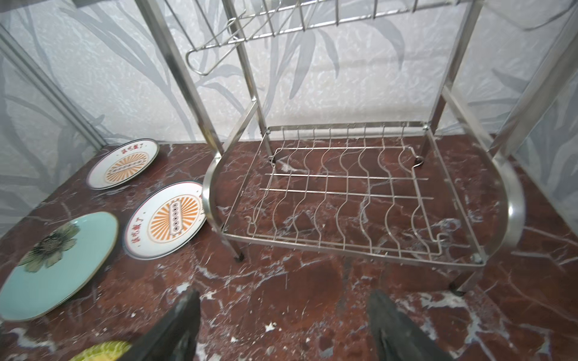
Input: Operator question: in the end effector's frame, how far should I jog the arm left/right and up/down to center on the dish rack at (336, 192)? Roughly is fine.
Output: Right 10 centimetres / down 11 centimetres
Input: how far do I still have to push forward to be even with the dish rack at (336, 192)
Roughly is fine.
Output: 29 centimetres
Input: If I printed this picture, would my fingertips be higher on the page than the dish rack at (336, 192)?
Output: No
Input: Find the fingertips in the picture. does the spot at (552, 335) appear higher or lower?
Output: Lower
